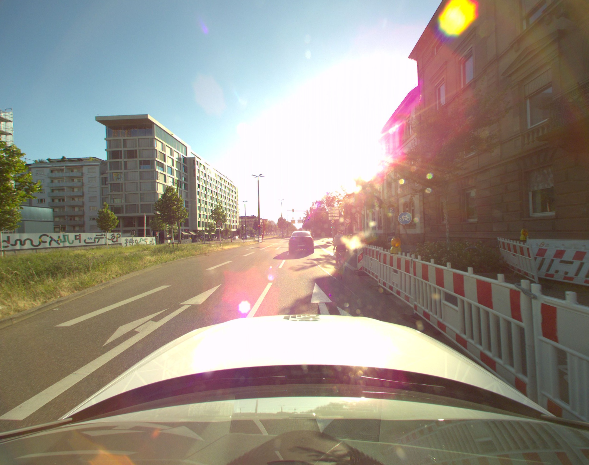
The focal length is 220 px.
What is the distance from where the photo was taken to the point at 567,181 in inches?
305

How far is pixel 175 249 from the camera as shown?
56.9 ft

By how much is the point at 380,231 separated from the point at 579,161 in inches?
779

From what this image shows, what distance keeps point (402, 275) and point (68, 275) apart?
9.80 meters

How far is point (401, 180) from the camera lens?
975 cm

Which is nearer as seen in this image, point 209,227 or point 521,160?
point 521,160

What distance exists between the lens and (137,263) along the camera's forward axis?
1099 centimetres

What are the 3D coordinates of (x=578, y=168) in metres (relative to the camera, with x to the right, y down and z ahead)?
(9.41, -2.09, 7.41)

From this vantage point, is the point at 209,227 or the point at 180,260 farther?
the point at 209,227

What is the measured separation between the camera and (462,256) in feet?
25.2

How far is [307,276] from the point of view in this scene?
7716mm

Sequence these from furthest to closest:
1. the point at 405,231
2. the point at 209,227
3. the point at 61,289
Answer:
the point at 209,227, the point at 405,231, the point at 61,289

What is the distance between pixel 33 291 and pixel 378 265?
9232 millimetres

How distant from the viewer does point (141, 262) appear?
11181mm

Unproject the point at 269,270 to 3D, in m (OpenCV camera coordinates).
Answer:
(-1.24, 1.62, 9.29)

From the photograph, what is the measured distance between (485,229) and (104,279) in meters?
16.7

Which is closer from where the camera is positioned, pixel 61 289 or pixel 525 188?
pixel 61 289

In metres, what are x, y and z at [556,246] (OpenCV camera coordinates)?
(7.11, 0.41, 6.08)

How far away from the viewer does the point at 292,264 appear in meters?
10.9

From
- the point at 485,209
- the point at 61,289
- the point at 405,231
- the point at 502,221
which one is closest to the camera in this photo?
the point at 61,289

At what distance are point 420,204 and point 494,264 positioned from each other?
36.9 ft

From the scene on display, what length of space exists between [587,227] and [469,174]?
5.68 meters

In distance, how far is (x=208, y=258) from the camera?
14.2 metres
